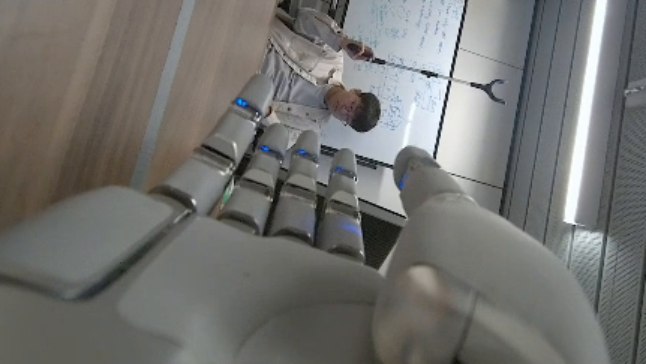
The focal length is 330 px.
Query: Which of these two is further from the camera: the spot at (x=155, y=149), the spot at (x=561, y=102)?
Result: The spot at (x=561, y=102).
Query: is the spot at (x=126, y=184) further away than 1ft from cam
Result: No.
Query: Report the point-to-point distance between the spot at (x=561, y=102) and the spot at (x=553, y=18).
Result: 1.9ft.
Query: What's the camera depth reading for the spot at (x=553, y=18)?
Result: 6.5ft.
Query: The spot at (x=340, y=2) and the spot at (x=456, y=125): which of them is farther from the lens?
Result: The spot at (x=456, y=125).
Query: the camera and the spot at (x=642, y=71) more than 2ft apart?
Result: Yes.
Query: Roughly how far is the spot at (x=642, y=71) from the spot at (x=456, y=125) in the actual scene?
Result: 3.3ft.
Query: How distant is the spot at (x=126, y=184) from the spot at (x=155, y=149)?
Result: 0.1ft.
